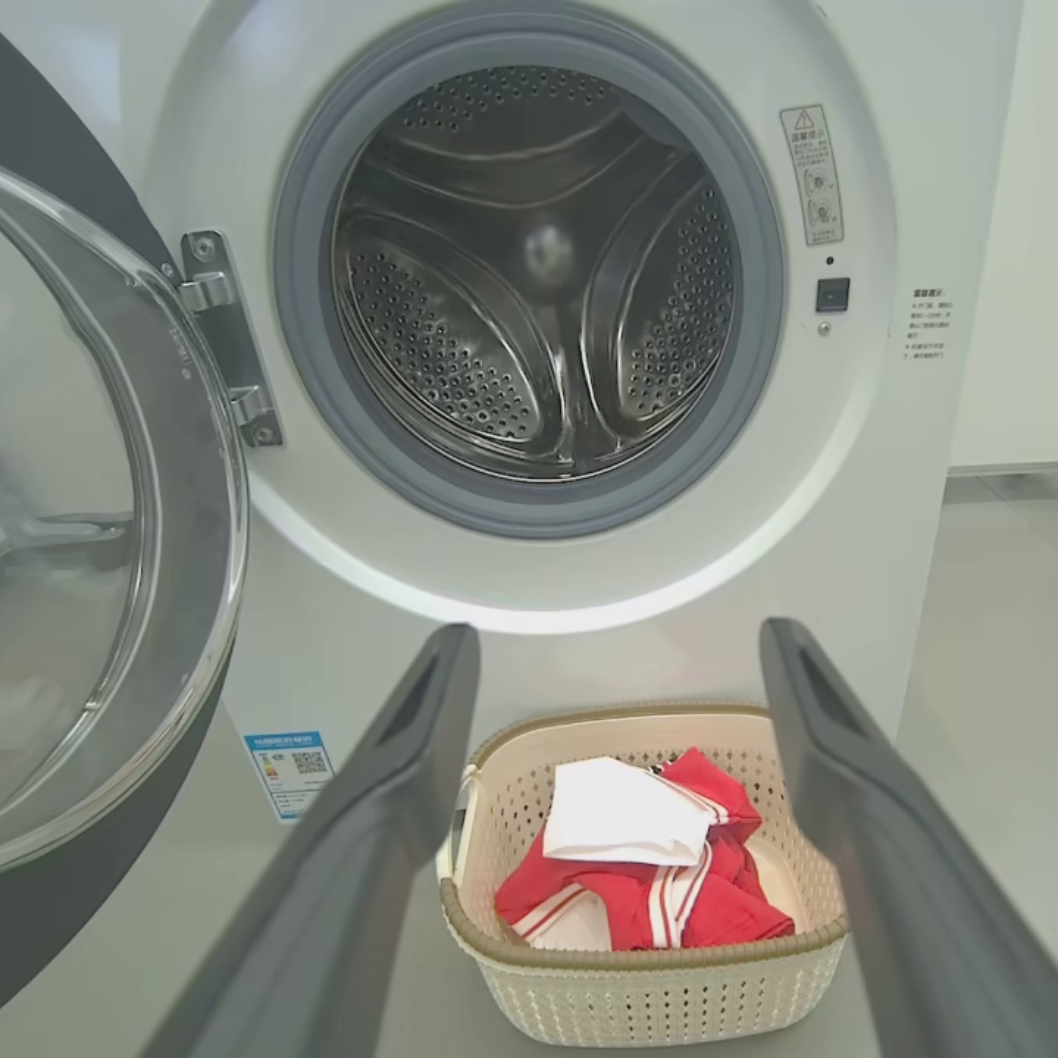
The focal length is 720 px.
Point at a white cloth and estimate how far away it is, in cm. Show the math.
Location: (623, 817)
Edges: (551, 806), (718, 820)
Apparent span = sqrt((718 - 551)^2 + (820 - 806)^2) = 168 px
Actual span ≈ 12.7 cm
Distance from the camera = focal length * actual span / apparent span = 720 * 12.7 / 168 = 54.4 cm
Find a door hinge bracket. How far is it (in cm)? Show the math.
Location: (212, 291)
Edges: (191, 232), (255, 446)
Apparent span = sqrt((255 - 191)^2 + (446 - 232)^2) = 223 px
Actual span ≈ 14.1 cm
Distance from the camera = focal length * actual span / apparent span = 720 * 14.1 / 223 = 45.5 cm
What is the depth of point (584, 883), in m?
0.52
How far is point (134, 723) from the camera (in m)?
0.33
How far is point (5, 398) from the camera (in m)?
0.32
